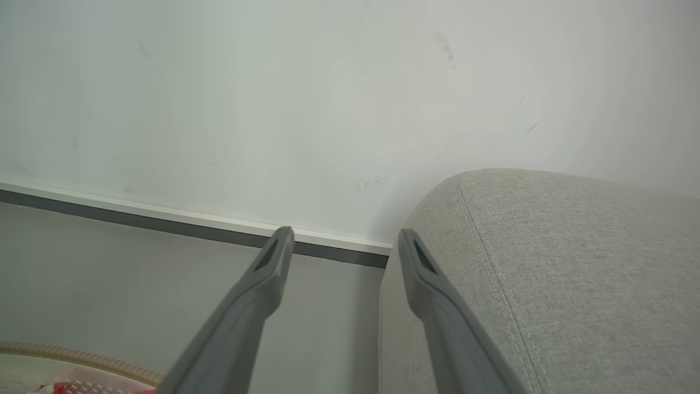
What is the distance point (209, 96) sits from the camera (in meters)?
0.41

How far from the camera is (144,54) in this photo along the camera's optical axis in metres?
0.38

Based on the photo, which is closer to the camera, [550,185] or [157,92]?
[550,185]

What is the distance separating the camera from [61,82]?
412 millimetres

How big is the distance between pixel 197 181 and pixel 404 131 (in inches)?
15.60

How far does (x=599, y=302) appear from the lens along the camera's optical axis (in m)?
0.15

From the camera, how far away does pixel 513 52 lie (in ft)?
1.10

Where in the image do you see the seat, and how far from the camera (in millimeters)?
(546, 274), 172 millimeters

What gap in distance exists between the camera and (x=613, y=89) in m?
0.35

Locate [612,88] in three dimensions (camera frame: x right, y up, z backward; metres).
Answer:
(0.363, 0.178, -0.347)

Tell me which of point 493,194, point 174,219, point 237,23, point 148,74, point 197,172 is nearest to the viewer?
point 493,194

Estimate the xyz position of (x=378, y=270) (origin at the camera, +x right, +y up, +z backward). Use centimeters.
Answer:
(6.4, -11.7, -59.2)

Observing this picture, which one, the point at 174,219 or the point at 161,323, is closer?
the point at 161,323

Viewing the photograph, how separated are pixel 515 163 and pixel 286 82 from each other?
0.38m

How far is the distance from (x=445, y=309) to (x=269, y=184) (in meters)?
0.47

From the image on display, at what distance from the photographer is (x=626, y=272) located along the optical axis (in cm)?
16.3

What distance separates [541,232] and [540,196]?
2.06 inches

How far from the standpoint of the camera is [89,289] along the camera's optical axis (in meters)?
0.45
